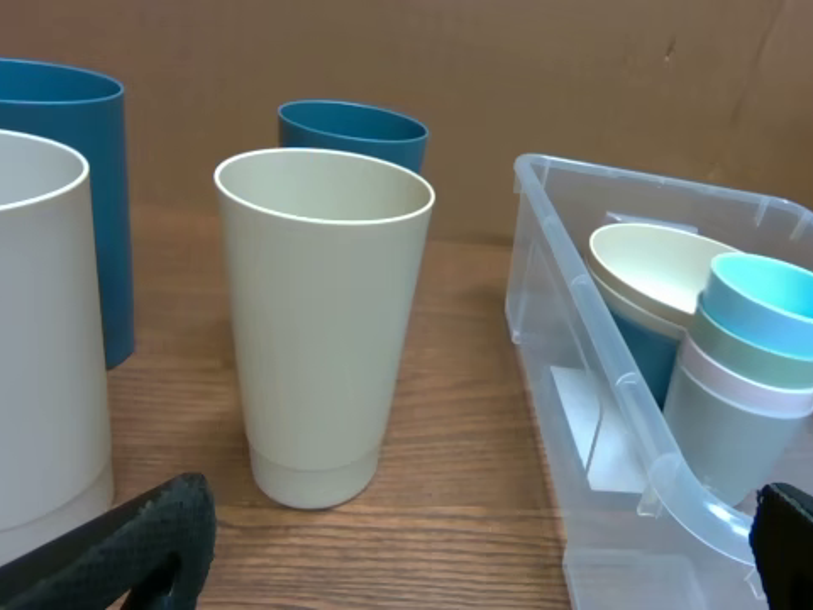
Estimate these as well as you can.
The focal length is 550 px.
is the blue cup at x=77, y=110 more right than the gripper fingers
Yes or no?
no
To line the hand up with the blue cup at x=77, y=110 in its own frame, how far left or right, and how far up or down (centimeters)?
left by 19.9 cm / up by 4.2 cm
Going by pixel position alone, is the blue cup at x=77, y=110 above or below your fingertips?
above
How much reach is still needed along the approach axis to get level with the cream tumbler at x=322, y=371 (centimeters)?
12.7 cm
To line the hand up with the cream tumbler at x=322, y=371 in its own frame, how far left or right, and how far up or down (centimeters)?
left by 7.0 cm / down by 5.6 cm
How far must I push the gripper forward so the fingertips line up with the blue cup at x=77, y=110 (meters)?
0.208 m
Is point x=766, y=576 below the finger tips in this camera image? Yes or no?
yes
